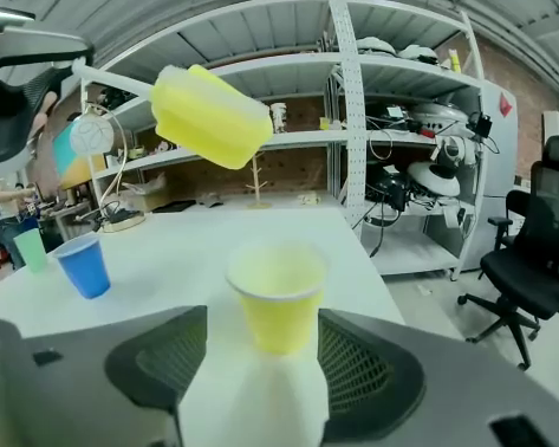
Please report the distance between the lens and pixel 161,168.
Looks like 1655 mm.
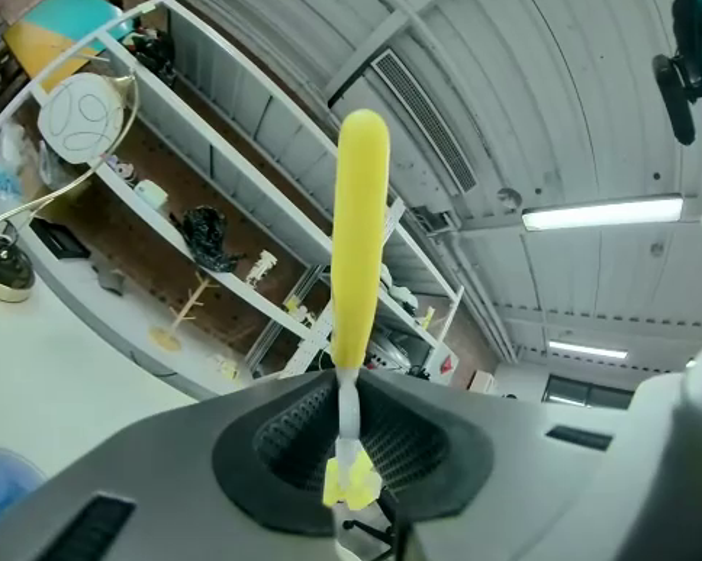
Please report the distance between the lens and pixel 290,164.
Looks like 1417 mm.
